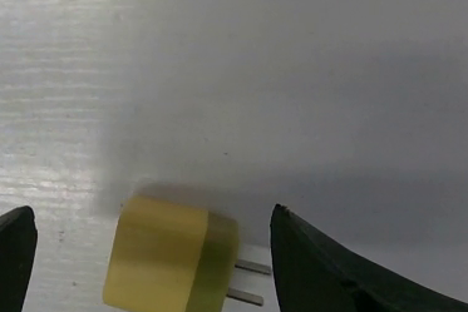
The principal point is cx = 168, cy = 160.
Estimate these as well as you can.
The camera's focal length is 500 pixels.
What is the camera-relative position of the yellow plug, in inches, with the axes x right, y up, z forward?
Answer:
(0.0, -1.4, 7.0)
